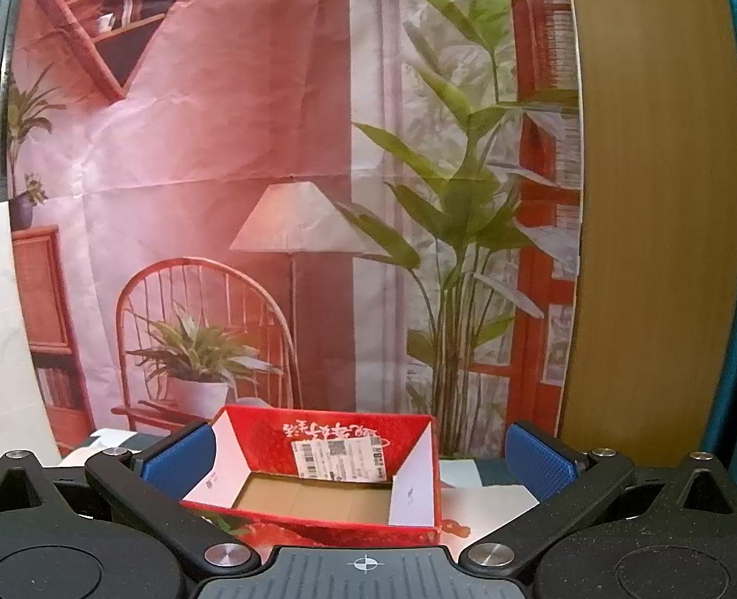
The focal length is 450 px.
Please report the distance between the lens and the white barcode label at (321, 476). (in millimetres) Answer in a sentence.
The distance from the camera to the white barcode label at (321, 476) is 661 millimetres.
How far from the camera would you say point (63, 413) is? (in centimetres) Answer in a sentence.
Looking through the camera, point (63, 413) is about 97.9 centimetres away.
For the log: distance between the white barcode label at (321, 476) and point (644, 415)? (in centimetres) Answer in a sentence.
In the real scene, the white barcode label at (321, 476) and point (644, 415) are separated by 62.2 centimetres, point to point.
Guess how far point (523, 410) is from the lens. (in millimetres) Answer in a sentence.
The distance from the camera to point (523, 410) is 828 millimetres.
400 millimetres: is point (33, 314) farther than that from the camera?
Yes.
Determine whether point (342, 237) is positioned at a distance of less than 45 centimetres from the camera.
No.
